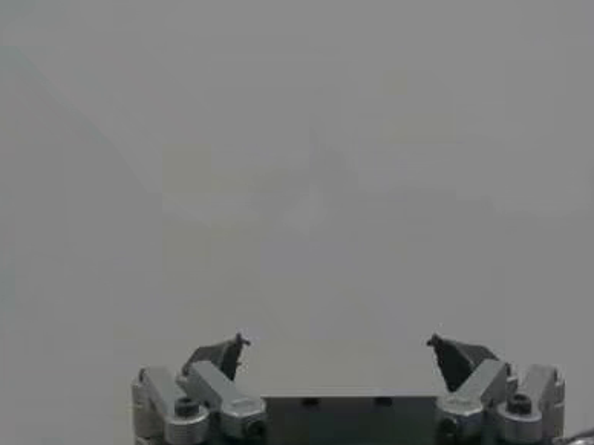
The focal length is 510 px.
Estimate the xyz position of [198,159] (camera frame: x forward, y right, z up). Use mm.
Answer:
(580, -112, 71)

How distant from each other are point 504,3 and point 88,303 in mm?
597

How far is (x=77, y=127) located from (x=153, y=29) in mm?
140

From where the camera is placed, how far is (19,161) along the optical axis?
579 millimetres

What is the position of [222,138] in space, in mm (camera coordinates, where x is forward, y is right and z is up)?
(579, -84, 95)

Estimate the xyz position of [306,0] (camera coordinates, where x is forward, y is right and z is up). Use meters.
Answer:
(0.572, 0.011, 0.250)

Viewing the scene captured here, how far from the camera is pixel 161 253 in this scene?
1.921ft

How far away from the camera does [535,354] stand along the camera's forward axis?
606 millimetres

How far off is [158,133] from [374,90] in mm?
251

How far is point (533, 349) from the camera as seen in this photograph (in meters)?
0.61

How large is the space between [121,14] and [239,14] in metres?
0.13

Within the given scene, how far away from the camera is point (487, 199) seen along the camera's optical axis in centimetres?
59.2

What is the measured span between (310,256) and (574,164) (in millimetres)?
339

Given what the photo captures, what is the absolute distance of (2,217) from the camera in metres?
0.58

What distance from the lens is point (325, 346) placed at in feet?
1.95

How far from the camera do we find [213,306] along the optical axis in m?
0.59

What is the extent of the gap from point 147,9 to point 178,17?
0.04 meters

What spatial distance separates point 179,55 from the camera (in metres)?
0.57
